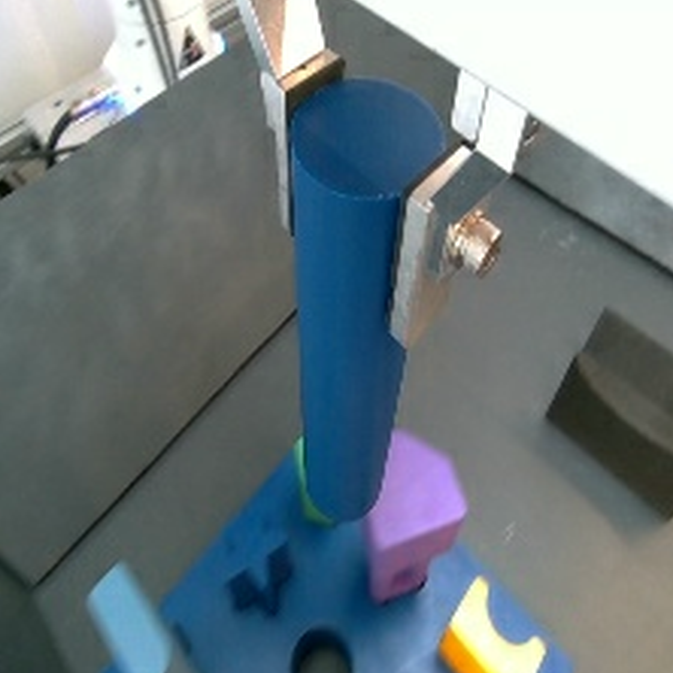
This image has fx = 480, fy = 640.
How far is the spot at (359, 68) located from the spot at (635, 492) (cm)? 44.5 cm
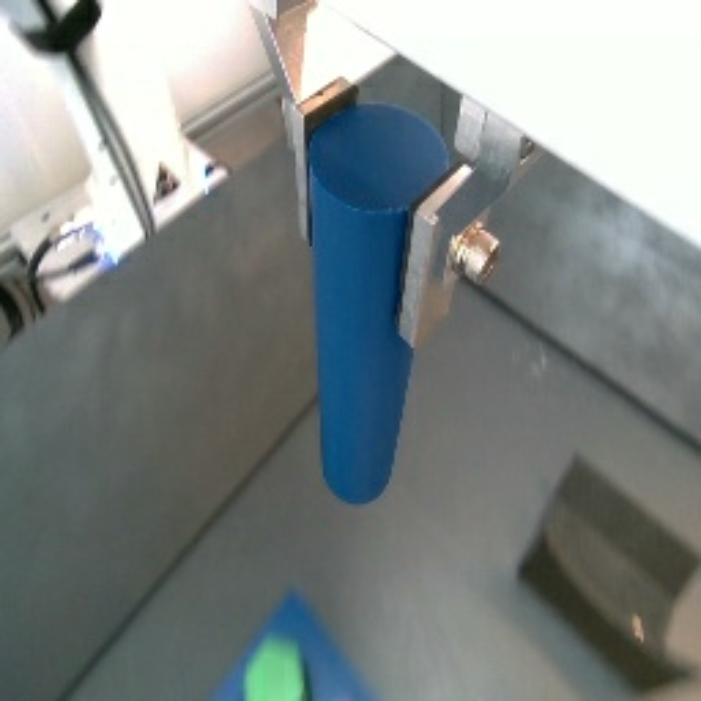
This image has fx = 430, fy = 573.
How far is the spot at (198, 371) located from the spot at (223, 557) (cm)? 14.0 cm
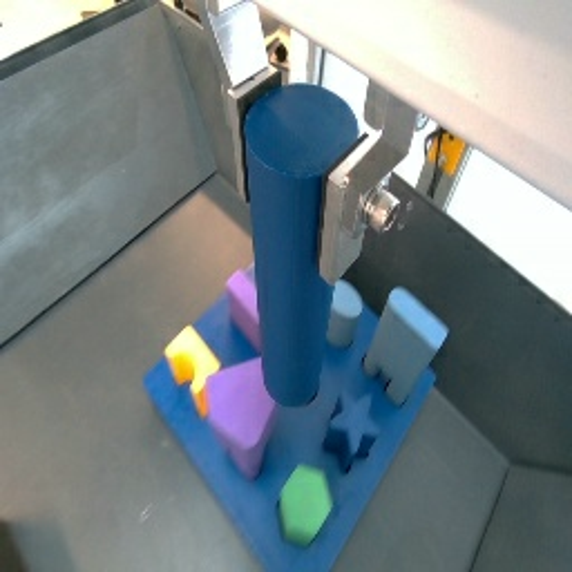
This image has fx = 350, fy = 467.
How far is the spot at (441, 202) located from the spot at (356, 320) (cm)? 15.8 cm
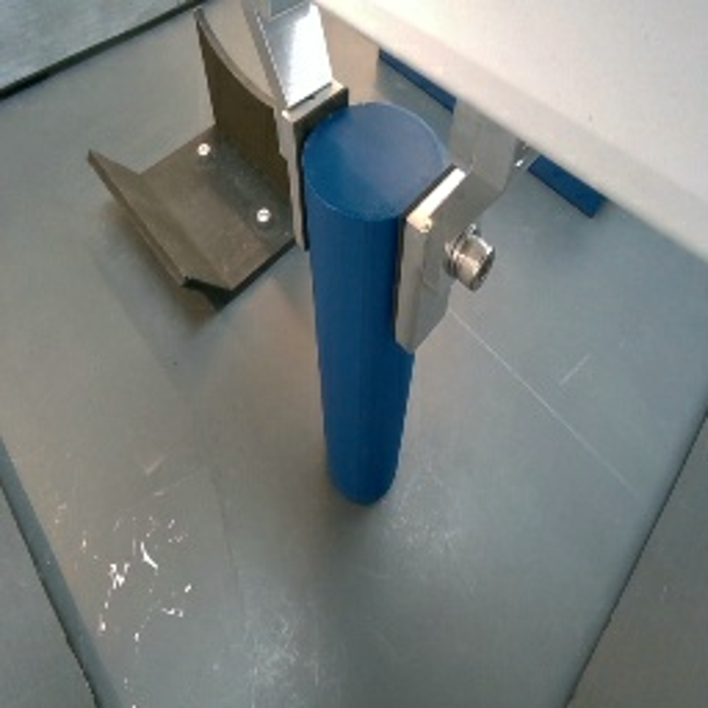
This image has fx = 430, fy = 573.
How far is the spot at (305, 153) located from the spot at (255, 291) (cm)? 17.6 cm
